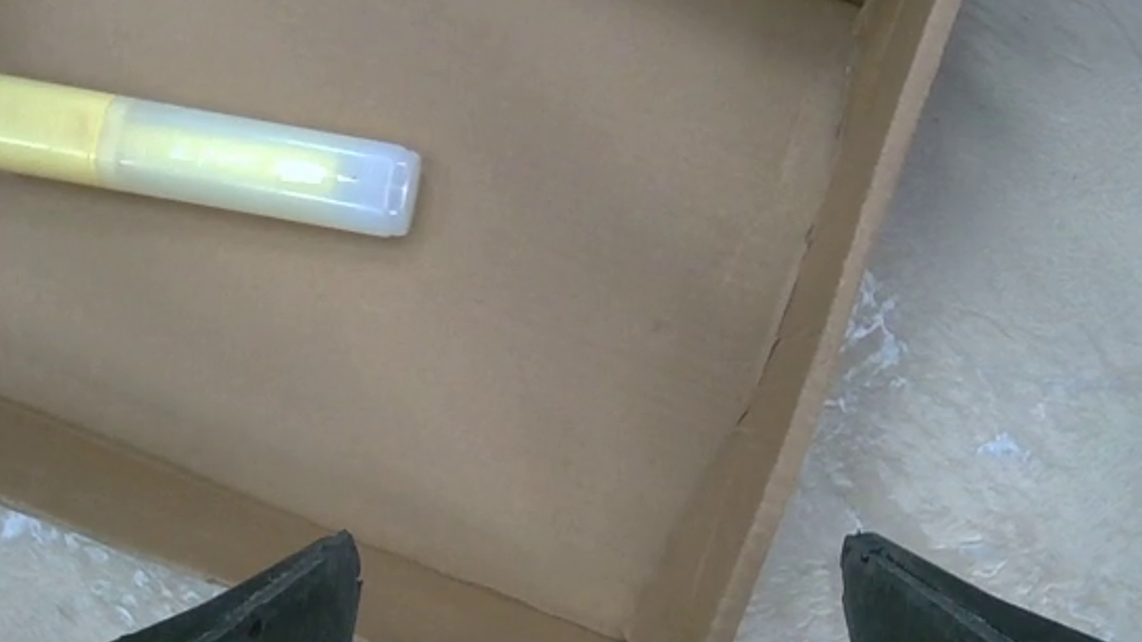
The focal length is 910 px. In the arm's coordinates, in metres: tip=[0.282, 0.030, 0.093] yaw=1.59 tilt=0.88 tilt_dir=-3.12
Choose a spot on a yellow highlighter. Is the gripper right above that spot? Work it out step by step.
Yellow highlighter: at (28, 128)
Where the gripper would land: (605, 496)
Offset right in the image ~ -0.141 m
Offset up in the image ~ 0.091 m
Image right, in the arm's axes = (cos(yaw), sin(yaw)) = (cos(1.59), sin(1.59)) = (-0.019, 1.000)
Image up, in the arm's axes = (-sin(yaw), cos(yaw)) = (-1.000, -0.019)
Move = offset right * image right + offset up * image up = -0.141 * (-0.019, 1.000) + 0.091 * (-1.000, -0.019) = (-0.088, -0.143) m
Goal = tip + move = (0.282, 0.030) + (-0.088, -0.143) = (0.194, -0.113) m
Distance to move = sqrt((-0.088)**2 + (-0.143)**2) = 0.168 m
Lined up (within 0.02 m)? 0.168 >= 0.02, so no
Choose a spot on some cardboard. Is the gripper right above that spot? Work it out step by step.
Cardboard: at (507, 390)
Where the gripper would land: (605, 496)
Offset right in the image ~ -0.024 m
Offset up in the image ~ 0.026 m
Image right, in the arm's axes = (cos(yaw), sin(yaw)) = (cos(1.59), sin(1.59)) = (-0.019, 1.000)
Image up, in the arm's axes = (-sin(yaw), cos(yaw)) = (-1.000, -0.019)
Move = offset right * image right + offset up * image up = -0.024 * (-0.019, 1.000) + 0.026 * (-1.000, -0.019) = (-0.026, -0.024) m
Goal = tip + move = (0.282, 0.030) + (-0.026, -0.024) = (0.256, 0.006) m
Distance to move = sqrt((-0.026)**2 + (-0.024)**2) = 0.035 m
Lined up (within 0.02 m)? 0.035 >= 0.02, so no
